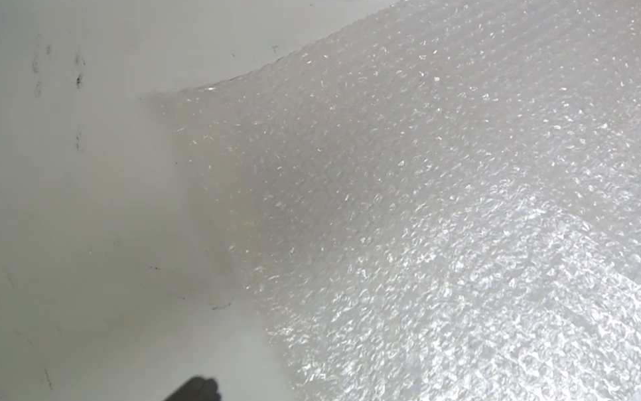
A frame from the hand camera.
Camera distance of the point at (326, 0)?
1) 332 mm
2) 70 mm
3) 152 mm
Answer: 1
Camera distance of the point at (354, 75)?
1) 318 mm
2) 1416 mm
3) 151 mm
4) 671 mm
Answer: 1
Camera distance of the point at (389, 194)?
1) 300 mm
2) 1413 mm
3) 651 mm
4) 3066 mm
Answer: 1
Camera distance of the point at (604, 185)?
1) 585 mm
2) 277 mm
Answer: 2
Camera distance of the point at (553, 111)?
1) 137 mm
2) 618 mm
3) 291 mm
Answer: 3
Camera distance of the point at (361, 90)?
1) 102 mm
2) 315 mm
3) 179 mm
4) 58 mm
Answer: 2
